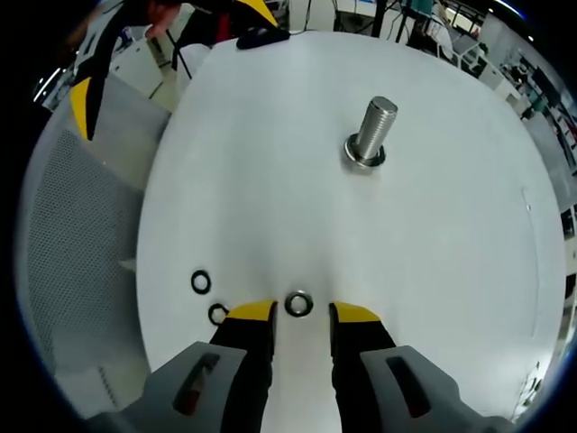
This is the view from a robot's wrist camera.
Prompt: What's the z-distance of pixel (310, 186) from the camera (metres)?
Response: 0.145

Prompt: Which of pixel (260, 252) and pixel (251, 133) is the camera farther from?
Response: pixel (251, 133)

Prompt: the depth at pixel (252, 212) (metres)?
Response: 0.139

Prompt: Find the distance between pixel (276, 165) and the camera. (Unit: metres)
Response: 0.151

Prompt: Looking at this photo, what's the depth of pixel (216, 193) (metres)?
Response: 0.145

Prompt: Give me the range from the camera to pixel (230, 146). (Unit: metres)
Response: 0.160

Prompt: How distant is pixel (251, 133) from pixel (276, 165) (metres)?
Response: 0.046

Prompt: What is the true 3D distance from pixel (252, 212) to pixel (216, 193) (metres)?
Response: 0.036

